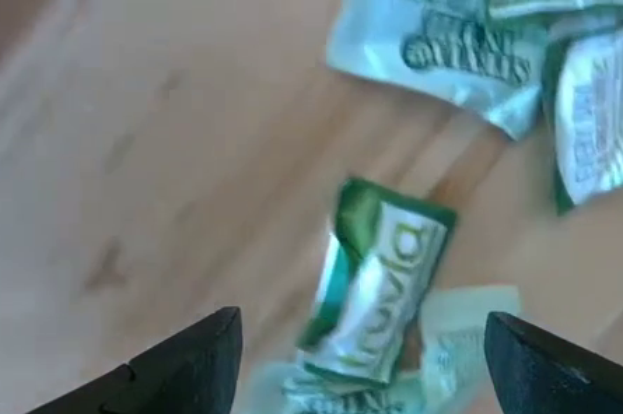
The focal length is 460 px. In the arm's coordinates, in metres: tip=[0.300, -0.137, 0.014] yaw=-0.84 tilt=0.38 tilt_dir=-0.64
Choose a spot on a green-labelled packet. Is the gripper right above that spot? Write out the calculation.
Green-labelled packet: pixel (392, 230)
Spot straight below the gripper: (352, 318)
Error right in the image ≈ 0.011 m
Error up in the image ≈ 0.023 m
Image right, in the arm's axes = (cos(yaw), sin(yaw)) = (cos(-0.84), sin(-0.84)) = (0.667, -0.745)
Image up, in the arm's axes = (-sin(yaw), cos(yaw)) = (0.745, 0.667)
Move = error right * image right + error up * image up = 0.011 * (0.667, -0.745) + 0.023 * (0.745, 0.667) = (0.024, 0.007) m
Target = tip + move = (0.300, -0.137) + (0.024, 0.007) = (0.324, -0.130) m
Distance to move = sqrt(0.024^2 + 0.007^2) = 0.025 m
Lined up (within 0.02 m)? 0.025 >= 0.02, so no
